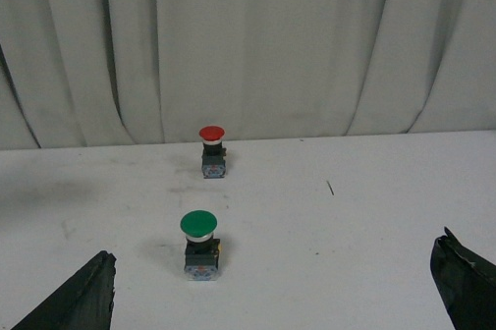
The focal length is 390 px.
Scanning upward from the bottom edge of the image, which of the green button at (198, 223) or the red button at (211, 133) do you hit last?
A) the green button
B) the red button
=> B
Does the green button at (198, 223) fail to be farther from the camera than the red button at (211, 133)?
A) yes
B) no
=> A
